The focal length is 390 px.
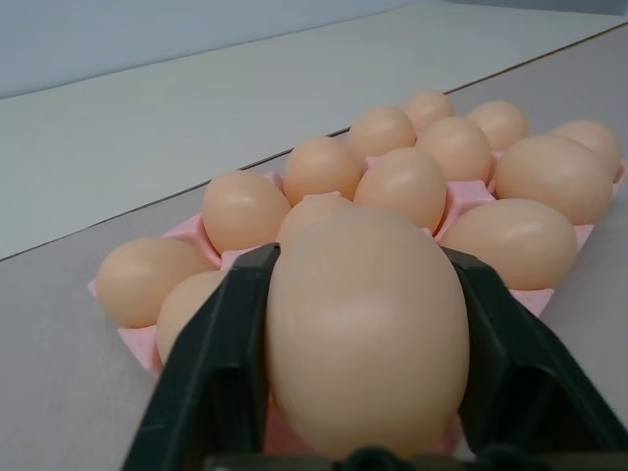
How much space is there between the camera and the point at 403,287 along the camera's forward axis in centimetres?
6.6

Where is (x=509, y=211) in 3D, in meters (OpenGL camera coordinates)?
(0.067, 0.009, -0.131)

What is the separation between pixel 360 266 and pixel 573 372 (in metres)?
0.038

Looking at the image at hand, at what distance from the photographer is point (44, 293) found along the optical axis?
180 millimetres

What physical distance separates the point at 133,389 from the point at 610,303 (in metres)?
0.189

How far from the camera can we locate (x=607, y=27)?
48.8cm

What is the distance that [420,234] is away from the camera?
78 mm

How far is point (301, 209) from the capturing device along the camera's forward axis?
0.470 ft

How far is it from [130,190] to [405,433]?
0.790 ft

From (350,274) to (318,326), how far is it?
0.011 meters

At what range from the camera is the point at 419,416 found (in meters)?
0.062

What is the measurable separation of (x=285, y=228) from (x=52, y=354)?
4.17 inches

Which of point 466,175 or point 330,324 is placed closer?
point 330,324

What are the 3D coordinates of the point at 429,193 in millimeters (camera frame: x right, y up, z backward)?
(46, 18, -156)

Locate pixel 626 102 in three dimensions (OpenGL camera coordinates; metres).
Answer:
(0.251, 0.108, -0.306)

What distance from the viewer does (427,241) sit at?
0.076 meters

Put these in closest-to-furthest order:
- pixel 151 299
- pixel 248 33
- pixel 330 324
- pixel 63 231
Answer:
pixel 330 324, pixel 151 299, pixel 63 231, pixel 248 33

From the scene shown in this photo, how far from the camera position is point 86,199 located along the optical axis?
0.246 meters

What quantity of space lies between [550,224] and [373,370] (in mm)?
99

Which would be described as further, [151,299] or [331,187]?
[331,187]

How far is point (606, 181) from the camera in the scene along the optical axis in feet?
0.491

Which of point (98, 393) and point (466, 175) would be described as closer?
point (98, 393)

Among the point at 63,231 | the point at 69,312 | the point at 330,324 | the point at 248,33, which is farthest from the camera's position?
the point at 248,33
